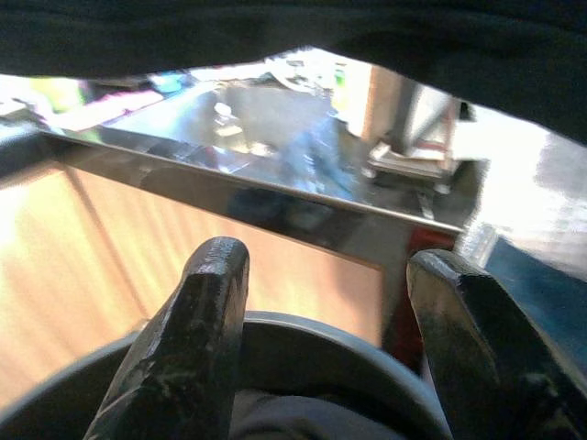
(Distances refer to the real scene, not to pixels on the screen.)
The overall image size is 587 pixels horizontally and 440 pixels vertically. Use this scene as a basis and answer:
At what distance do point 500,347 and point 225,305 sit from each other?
0.049m

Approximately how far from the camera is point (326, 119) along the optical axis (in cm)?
80.6

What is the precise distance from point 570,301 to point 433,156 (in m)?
0.261

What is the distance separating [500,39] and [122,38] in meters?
0.089

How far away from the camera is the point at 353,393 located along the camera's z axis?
23.0 cm

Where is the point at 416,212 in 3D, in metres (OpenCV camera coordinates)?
(0.150, -0.009, 0.465)

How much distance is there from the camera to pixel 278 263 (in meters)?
0.703

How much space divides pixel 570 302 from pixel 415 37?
271mm

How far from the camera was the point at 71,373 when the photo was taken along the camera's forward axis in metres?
0.244

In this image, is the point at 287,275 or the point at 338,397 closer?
the point at 338,397

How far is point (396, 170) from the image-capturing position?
1.722 feet

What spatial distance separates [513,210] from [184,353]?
28.0 cm

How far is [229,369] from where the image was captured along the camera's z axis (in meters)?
0.073

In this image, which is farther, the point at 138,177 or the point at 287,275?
the point at 138,177

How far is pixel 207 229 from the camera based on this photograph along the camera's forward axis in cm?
81.8

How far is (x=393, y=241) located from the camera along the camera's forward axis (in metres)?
0.496

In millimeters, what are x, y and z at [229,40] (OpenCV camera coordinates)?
(-17, -44, 91)

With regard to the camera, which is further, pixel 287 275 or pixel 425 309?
pixel 287 275

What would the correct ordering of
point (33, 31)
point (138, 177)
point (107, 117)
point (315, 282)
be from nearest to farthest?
1. point (33, 31)
2. point (315, 282)
3. point (138, 177)
4. point (107, 117)

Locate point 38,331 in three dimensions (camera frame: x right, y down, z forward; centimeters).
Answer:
(-66.6, 29.0, 95.3)

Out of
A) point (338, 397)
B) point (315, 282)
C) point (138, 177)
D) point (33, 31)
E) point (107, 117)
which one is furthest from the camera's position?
point (107, 117)

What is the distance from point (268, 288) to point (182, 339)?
718 mm

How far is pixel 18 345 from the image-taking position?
3.019 ft
